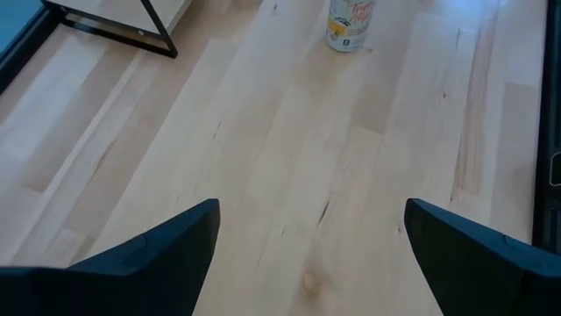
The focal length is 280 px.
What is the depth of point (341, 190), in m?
0.34
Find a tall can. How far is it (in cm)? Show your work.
Pixel: (342, 34)
Edges: (327, 22), (367, 27)
Span in the image = √((367 − 327)² + (27 − 22)²) = 40 px
True span ≈ 5.4 cm
Depth = focal length × true span ÷ span in the image = 280 × 5.4 ÷ 40 = 37.8 cm
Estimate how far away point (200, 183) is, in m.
0.35
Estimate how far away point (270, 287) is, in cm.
30.6
